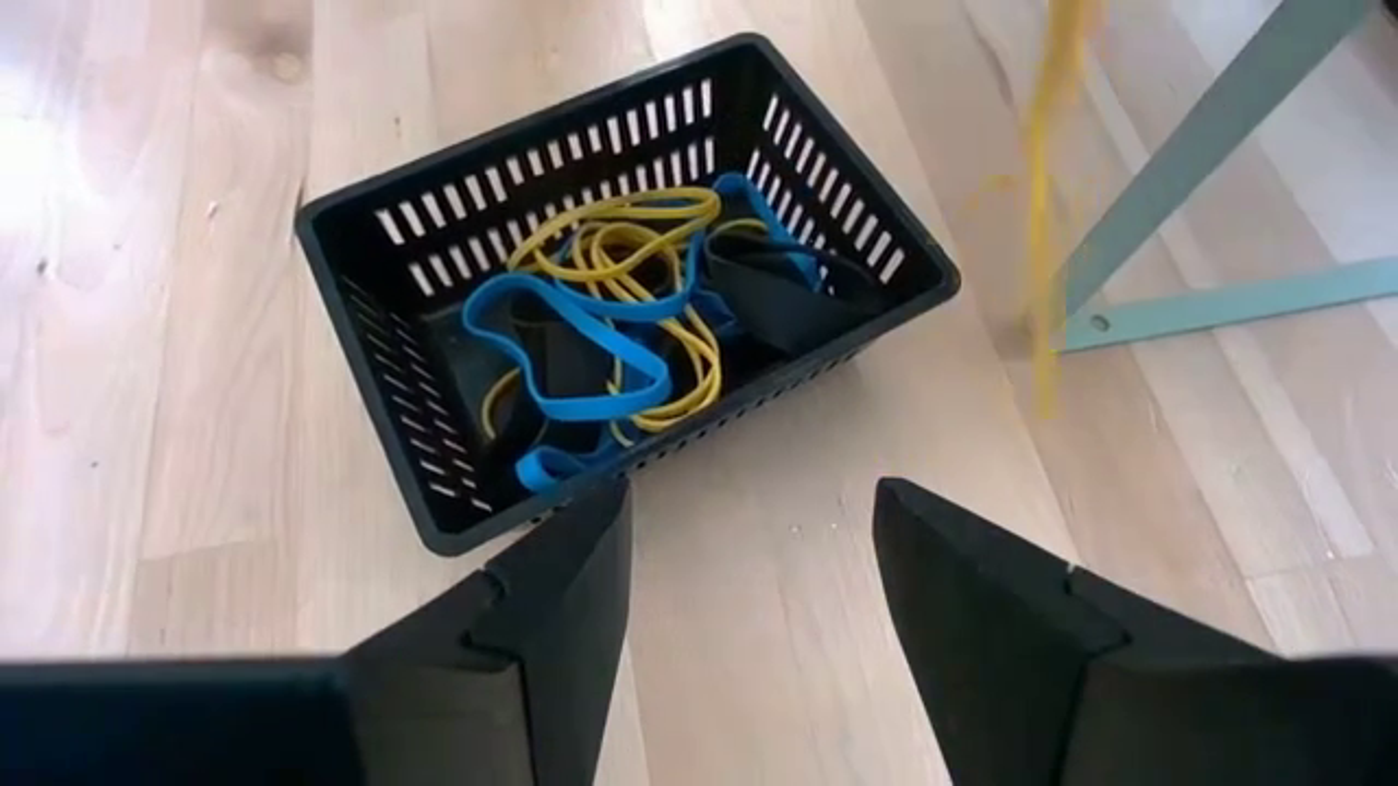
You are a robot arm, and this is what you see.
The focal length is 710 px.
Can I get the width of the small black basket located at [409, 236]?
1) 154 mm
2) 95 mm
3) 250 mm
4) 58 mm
1)

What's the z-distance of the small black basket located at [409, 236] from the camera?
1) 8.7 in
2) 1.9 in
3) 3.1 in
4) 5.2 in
1)

